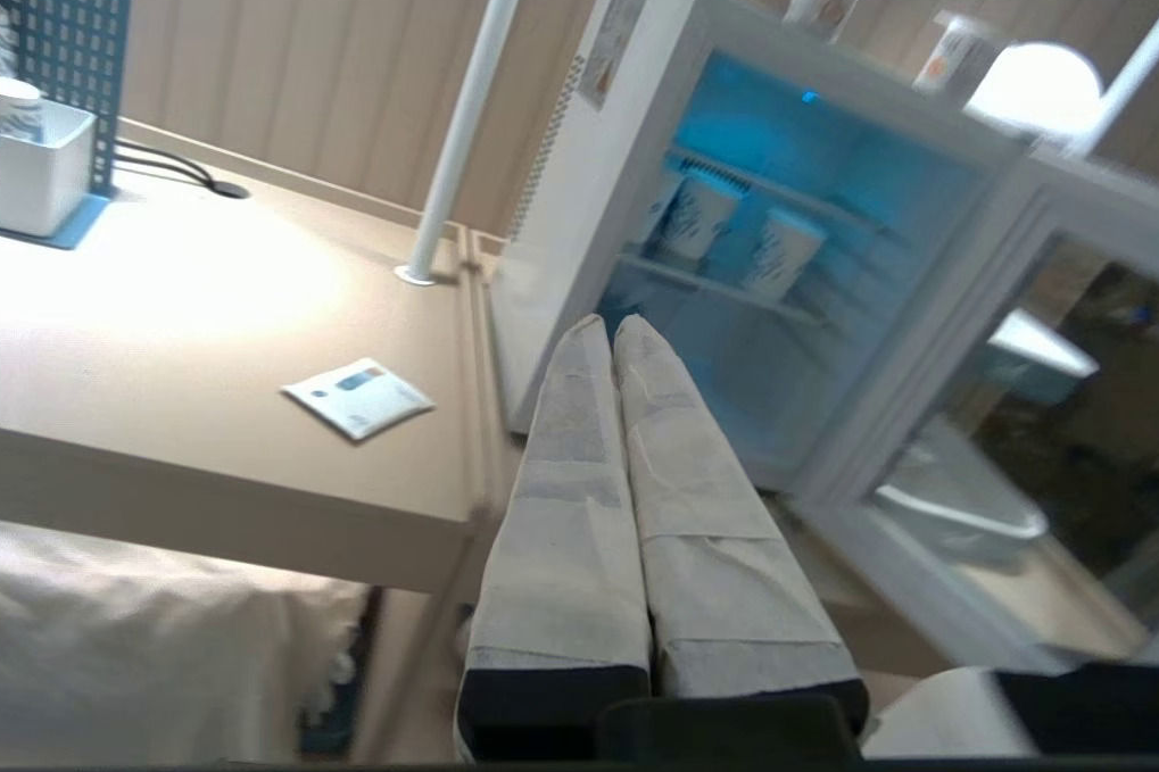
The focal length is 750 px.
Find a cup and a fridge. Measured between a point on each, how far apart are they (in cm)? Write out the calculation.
Cup: pixel (3, 97), depth ≈ 70.8 cm
Fridge: pixel (943, 304), depth ≈ 71.9 cm
Difference across the image ≈ 91.7 cm
Depth difference = 71.9 - 70.8 = 1.1 cm
Distance = sqrt(difference across the image^2 + depth difference^2) = sqrt(91.7^2 + 1.1^2) = 91.7 cm
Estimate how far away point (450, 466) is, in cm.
71.1
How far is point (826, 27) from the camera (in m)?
0.609
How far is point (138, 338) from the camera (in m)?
0.696
